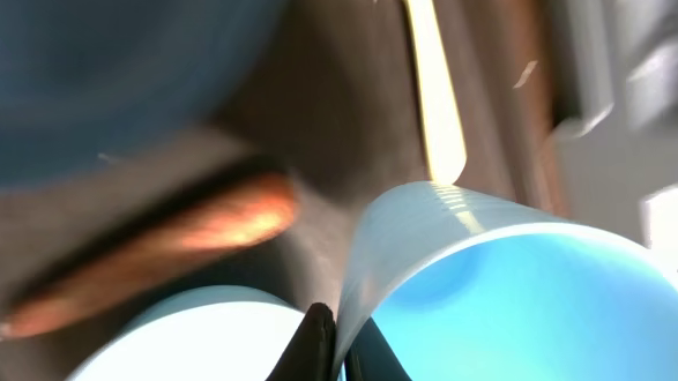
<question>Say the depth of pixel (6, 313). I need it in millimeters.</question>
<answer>151 mm</answer>
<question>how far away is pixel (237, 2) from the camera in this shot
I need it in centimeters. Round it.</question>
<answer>16 cm</answer>
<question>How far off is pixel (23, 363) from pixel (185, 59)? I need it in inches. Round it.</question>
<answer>6 in</answer>
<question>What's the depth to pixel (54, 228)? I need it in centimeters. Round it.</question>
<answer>15 cm</answer>
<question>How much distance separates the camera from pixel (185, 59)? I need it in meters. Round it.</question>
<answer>0.16 m</answer>
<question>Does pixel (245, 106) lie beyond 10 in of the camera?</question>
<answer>no</answer>
